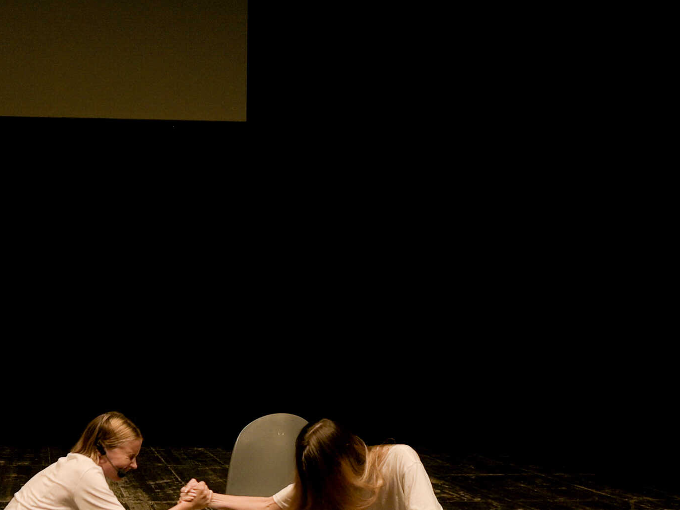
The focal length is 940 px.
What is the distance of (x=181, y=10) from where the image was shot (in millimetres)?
7377

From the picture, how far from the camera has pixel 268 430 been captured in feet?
11.9

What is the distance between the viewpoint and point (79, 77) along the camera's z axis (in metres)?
7.10

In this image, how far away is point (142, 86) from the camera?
23.9 ft

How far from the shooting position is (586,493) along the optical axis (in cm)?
612
